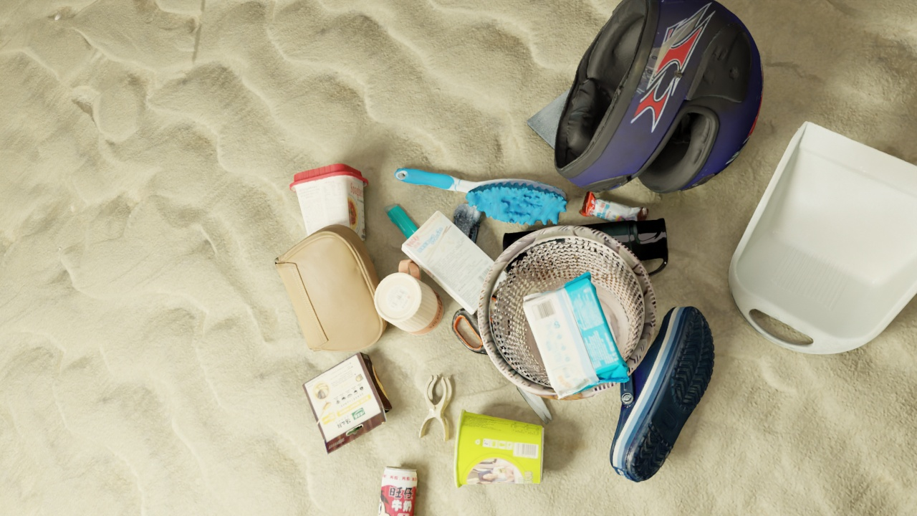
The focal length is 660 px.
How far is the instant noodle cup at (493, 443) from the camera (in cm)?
95.0
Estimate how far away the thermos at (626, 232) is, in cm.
100.6
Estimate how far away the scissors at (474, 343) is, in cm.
101.9
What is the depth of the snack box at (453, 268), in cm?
104.5
